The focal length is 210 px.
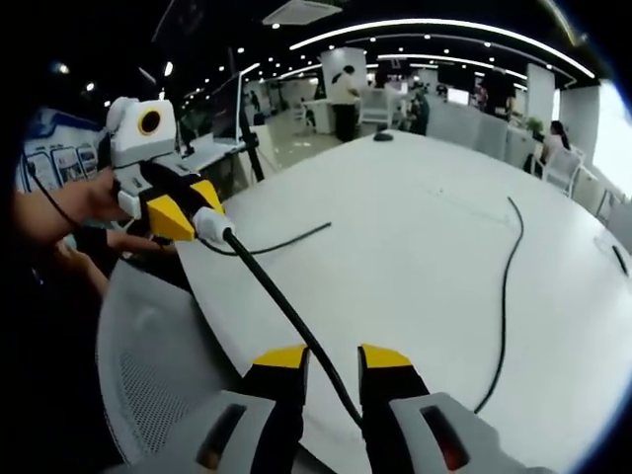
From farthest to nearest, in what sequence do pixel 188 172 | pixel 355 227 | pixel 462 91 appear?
pixel 462 91, pixel 355 227, pixel 188 172

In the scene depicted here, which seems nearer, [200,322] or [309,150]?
[200,322]

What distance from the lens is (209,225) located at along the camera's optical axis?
124 millimetres

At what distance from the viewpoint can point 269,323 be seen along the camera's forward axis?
28.8 centimetres

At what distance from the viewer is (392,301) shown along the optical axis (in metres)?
0.290

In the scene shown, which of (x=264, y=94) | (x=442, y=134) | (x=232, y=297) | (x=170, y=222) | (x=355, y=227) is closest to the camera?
(x=170, y=222)

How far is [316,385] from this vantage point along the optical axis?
214 millimetres

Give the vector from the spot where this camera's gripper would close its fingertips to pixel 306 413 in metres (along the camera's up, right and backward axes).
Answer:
(-0.137, -0.026, -0.062)

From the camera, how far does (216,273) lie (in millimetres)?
377

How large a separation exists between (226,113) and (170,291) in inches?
23.54

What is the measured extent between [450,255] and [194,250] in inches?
22.22

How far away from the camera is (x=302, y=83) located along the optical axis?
4450 mm

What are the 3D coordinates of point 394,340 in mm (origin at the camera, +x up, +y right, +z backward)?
(-126, 92, -246)

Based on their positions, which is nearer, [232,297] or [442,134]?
[232,297]

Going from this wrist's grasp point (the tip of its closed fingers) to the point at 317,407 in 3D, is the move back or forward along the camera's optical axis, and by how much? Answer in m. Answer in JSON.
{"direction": "forward", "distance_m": 0.067}

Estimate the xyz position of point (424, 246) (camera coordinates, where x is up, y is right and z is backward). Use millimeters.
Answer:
(-2, 186, -361)

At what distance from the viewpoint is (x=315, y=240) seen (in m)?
0.412

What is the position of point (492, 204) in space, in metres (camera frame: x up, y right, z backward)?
(0.112, 0.462, -0.433)

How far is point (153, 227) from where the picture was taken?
121 mm

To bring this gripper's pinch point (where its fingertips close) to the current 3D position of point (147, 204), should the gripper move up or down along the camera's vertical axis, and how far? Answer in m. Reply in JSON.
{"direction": "up", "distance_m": 0.092}

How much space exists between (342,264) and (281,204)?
0.864ft

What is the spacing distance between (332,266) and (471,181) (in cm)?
55.4

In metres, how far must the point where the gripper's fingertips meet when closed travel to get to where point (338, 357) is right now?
0.141

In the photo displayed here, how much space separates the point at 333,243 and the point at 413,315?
0.201 metres

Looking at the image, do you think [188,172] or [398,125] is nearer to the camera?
[188,172]

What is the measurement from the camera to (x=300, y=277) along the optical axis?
346 millimetres

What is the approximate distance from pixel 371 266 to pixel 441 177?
0.442 m
